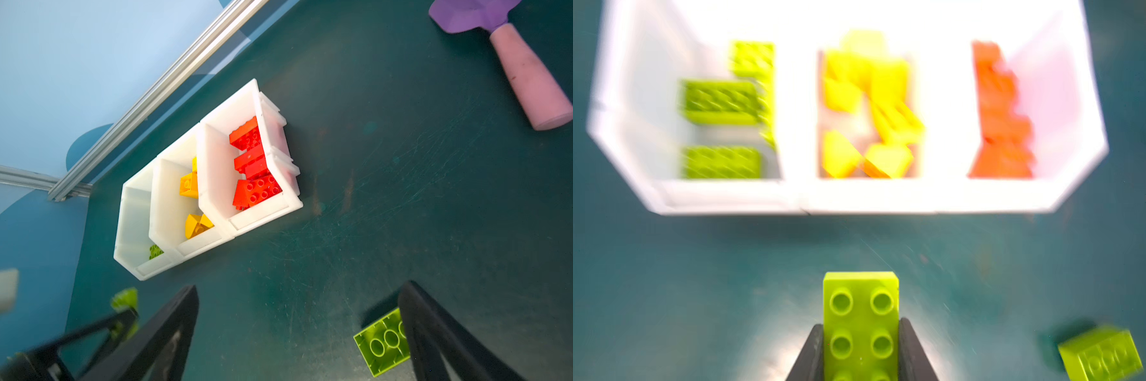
wrist image vertical delta from the gripper axis to the purple spatula at (530, 79)	68 millimeters up
axial distance tip to the purple spatula at (530, 79)	143 millimeters
the purple spatula at (530, 79) offset from gripper (L/R)	217 millimeters to the right
